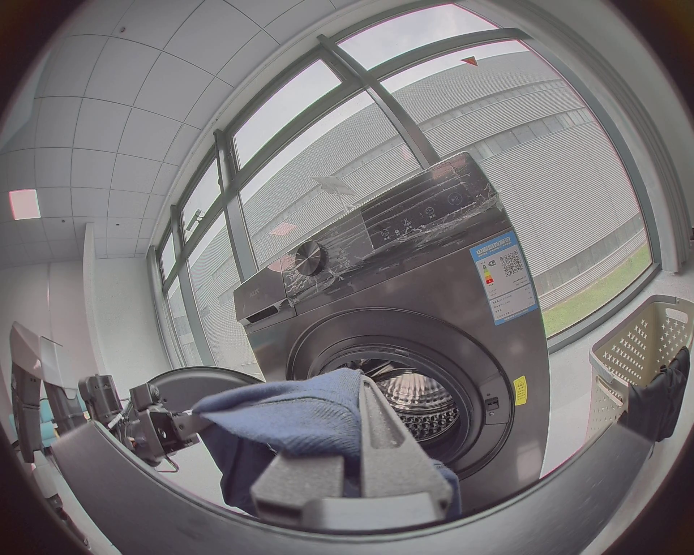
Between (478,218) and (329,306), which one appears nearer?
(478,218)

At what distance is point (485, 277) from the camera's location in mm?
210

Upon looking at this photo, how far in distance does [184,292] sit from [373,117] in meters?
2.927

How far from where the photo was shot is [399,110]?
2.609ft

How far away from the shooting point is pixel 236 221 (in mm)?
1455

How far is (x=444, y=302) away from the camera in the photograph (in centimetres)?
23.6

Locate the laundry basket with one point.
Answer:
(637, 340)

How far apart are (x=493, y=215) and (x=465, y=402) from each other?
0.280 metres

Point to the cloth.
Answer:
(290, 412)

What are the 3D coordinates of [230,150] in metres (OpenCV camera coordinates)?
(-1.277, -1.350, 1.569)

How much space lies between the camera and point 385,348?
11.22 inches

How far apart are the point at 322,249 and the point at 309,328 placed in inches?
5.94

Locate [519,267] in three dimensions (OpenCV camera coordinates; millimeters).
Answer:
(218, -12, 190)

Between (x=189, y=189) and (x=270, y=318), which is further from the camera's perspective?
(x=189, y=189)

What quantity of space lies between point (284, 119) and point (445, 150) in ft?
4.419

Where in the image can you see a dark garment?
[662,399]

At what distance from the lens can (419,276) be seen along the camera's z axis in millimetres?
248

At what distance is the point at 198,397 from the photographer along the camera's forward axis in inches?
10.48

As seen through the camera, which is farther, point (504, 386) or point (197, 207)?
point (197, 207)

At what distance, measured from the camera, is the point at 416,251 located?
242 mm
